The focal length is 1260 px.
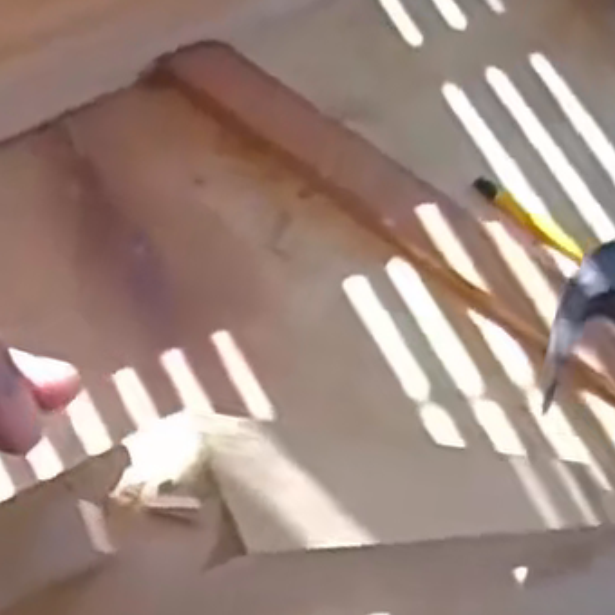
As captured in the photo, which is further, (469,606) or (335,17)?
(335,17)

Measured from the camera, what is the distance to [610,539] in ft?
2.010

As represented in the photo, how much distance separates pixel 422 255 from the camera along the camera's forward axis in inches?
26.22

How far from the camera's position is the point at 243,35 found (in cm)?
71.2

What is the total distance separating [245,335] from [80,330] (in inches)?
3.39

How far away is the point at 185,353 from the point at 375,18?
0.220 meters

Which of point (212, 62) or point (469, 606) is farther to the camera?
point (212, 62)

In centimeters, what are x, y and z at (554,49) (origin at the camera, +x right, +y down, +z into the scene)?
(13.7, -14.3, 70.7)

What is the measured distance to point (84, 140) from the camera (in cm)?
71.3

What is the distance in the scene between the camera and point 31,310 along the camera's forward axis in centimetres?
67.2

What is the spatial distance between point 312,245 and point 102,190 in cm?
12.0

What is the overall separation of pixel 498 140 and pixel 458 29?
70 millimetres

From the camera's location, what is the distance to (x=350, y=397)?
2.150 ft

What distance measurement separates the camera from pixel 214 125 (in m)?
0.712

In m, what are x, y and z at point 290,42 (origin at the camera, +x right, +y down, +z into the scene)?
(-0.009, -0.146, 0.714)

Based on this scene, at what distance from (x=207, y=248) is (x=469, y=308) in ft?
0.482

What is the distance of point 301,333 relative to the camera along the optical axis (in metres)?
0.673

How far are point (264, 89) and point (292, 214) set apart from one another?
70mm

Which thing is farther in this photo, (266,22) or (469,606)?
(266,22)

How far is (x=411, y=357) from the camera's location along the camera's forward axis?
26.24 inches

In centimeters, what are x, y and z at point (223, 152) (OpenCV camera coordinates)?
(-4.6, -8.5, 70.8)
